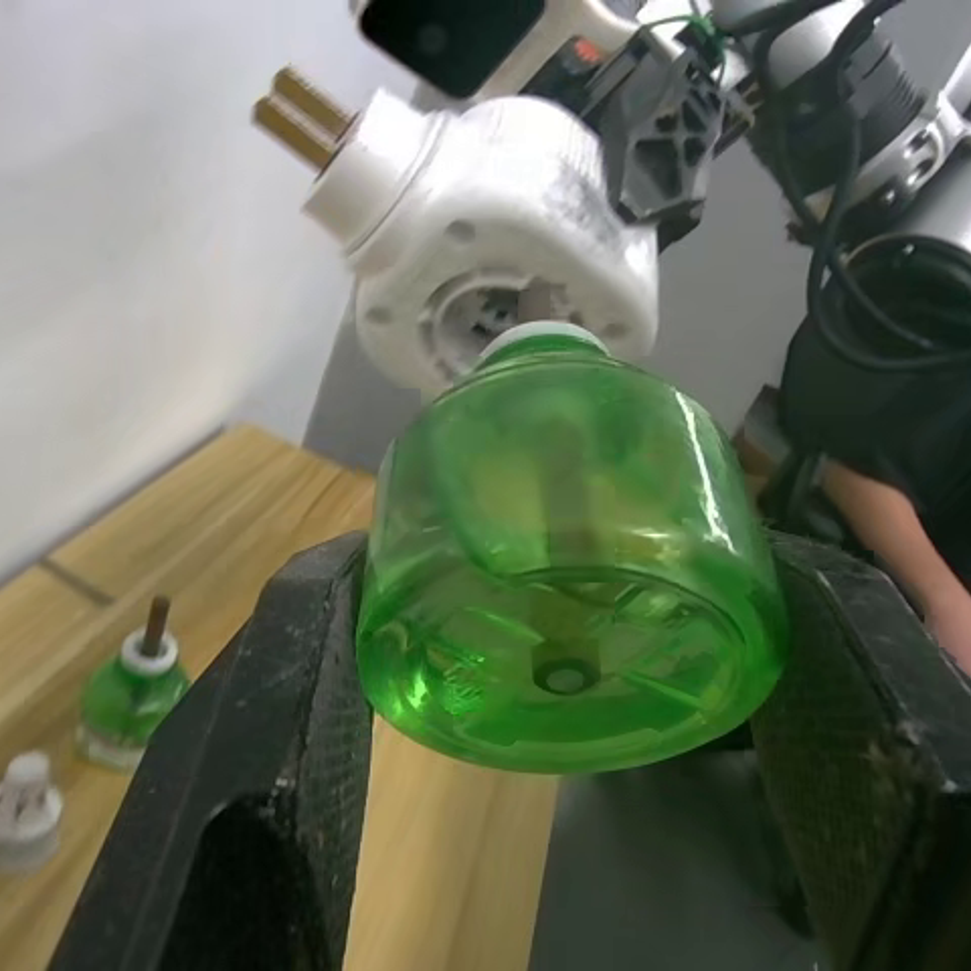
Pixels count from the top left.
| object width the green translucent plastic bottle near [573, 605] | 41 millimeters |
